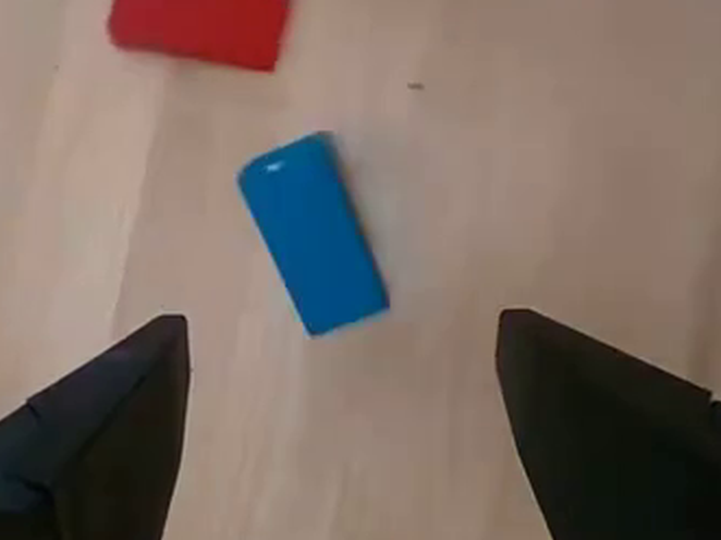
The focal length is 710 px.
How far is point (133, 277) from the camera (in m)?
0.260
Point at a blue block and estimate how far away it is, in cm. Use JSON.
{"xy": [290, 179], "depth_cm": 22.6}
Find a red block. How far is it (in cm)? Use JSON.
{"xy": [192, 11], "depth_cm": 24.5}
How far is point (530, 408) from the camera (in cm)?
9.3
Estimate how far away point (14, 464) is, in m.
0.063
